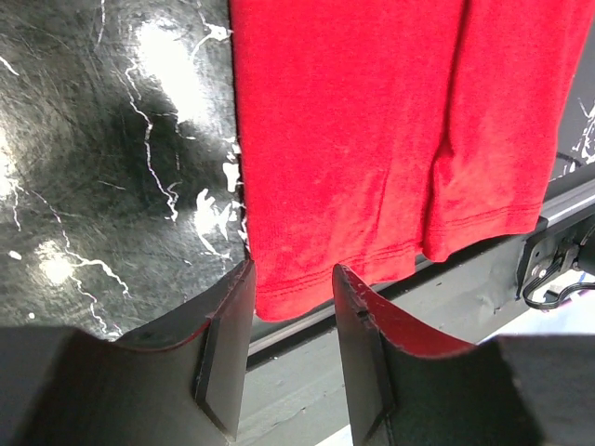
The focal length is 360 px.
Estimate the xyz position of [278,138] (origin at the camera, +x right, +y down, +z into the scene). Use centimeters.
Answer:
(-1.0, -4.1, 16.9)

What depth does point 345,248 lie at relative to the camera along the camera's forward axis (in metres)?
0.216

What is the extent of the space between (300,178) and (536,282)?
11.99 inches

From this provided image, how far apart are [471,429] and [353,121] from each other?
0.540ft

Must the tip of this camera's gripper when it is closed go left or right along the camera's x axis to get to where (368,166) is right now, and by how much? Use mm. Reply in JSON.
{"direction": "right", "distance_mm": 40}

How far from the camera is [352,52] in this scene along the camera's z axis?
17.0cm

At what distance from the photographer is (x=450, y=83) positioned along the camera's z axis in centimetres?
20.6

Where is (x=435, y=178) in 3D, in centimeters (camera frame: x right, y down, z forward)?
(8.6, -3.0, 22.8)

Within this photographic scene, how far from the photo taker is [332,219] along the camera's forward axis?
201mm

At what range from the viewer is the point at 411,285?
28.1cm

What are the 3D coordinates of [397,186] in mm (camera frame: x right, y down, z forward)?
(59, -24, 217)

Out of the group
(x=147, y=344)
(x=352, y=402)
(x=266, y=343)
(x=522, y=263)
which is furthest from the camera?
(x=522, y=263)

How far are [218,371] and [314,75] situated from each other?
0.134 metres

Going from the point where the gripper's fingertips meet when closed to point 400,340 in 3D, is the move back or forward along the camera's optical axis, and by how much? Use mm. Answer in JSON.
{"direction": "back", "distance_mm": 75}

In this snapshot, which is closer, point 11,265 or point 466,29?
point 11,265

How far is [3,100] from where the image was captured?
4.78 inches

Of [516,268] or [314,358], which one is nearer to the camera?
[314,358]

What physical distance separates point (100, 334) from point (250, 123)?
124mm

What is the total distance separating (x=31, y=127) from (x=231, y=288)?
0.094 metres

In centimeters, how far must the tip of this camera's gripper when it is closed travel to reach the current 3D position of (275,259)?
4.6

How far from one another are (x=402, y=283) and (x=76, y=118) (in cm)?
23.3

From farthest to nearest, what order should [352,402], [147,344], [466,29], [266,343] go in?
[266,343]
[466,29]
[352,402]
[147,344]

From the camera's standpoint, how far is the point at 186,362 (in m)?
0.059

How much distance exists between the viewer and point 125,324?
17.7cm

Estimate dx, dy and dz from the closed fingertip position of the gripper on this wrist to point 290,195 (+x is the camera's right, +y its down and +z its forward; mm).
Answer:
(-2, -35, 34)

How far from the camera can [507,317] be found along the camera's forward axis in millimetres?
377

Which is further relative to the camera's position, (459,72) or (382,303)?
(459,72)
